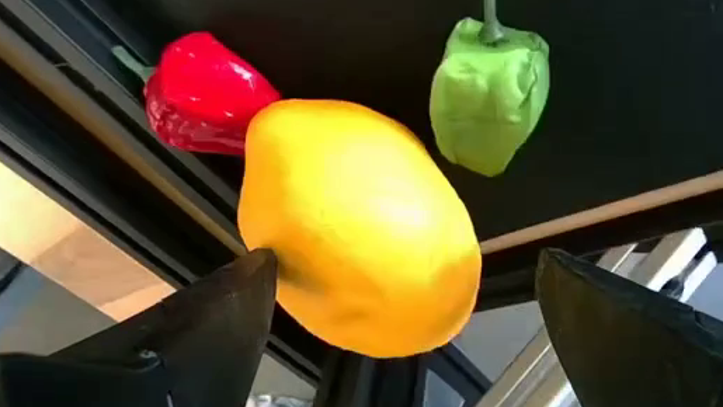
> With x increasing rightward in the image, would sorting the list [the yellow lemon, the red pepper @ 200,97] by descending x leave it unchanged?
yes
> Which way would a fan aimed from the red pepper @ 200,97 at the yellow lemon push the air, left or right as seen by the camera?
right
